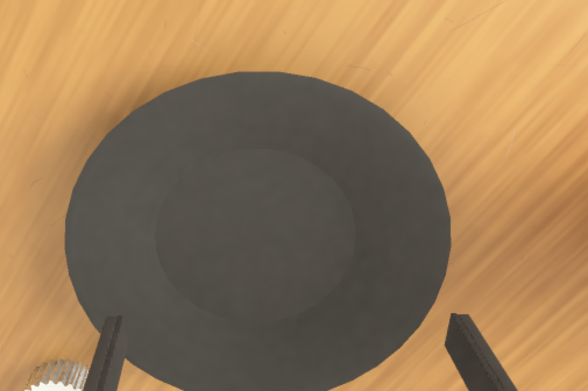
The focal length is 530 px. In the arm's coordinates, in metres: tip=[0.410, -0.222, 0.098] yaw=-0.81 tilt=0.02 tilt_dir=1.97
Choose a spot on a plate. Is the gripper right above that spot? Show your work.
Plate: pixel (259, 234)
Where the gripper would land: (272, 219)
Gap right in the picture ≈ -0.005 m
Gap up in the picture ≈ -0.006 m
Picture right, in the arm's axes = (cos(yaw), sin(yaw)) = (cos(-0.81), sin(-0.81)) = (0.689, -0.724)
Picture up, in the arm's axes = (-sin(yaw), cos(yaw)) = (0.724, 0.689)
Move = gap right · picture right + gap up · picture up = -0.005 · (0.689, -0.724) + (-0.006) · (0.724, 0.689) = (-0.008, -0.001) m
Goal = tip + move = (0.410, -0.222) + (-0.008, -0.001) = (0.402, -0.223) m
Distance to move = √((-0.008)² + (-0.001)²) = 0.008 m
Lined up (within 0.02 m)? 0.008 < 0.02, so yes
